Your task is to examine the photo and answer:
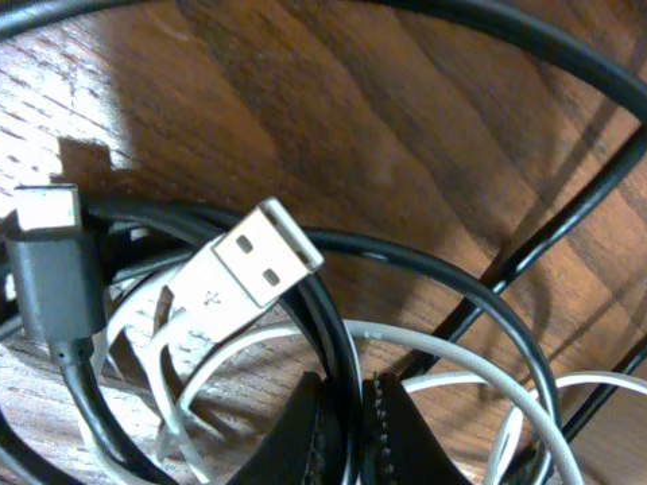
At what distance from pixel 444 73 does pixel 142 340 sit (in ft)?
0.268

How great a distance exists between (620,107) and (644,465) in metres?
0.169

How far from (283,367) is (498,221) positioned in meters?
0.062

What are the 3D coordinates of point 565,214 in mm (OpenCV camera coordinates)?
(57, -6, 99)

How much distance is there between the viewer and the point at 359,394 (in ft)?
0.285

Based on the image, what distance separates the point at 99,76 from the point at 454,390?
0.379 feet

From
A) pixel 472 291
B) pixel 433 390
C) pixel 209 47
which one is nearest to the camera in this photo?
pixel 209 47

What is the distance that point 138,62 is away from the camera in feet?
0.231

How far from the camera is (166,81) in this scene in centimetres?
7.2

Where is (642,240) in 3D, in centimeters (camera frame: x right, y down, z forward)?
(8.4, -0.1, 10.9)

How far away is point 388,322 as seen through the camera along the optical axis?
108 millimetres

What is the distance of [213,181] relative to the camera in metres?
0.082

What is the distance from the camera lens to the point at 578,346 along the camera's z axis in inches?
5.00

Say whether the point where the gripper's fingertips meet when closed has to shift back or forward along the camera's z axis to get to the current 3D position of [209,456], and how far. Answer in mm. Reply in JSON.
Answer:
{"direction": "forward", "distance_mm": 25}

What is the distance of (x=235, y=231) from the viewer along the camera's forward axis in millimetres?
67

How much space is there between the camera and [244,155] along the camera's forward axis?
0.265 feet

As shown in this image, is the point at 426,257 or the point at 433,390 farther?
the point at 433,390

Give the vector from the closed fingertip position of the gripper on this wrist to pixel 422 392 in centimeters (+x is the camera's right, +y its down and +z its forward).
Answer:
(2.3, 0.9, 2.9)

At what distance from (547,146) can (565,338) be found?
0.064m

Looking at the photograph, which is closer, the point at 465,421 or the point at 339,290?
the point at 339,290

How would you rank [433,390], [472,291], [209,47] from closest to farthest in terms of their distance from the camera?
[209,47], [472,291], [433,390]

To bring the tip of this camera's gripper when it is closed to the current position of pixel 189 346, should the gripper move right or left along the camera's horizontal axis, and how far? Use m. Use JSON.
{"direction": "left", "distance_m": 0.035}

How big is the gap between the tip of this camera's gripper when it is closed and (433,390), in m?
0.040

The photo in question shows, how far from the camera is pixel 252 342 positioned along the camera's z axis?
0.323ft

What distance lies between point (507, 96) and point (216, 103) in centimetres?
5.5

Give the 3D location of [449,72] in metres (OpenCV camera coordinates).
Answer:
(0.023, -0.031, 0.079)

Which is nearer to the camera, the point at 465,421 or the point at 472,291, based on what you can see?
the point at 472,291
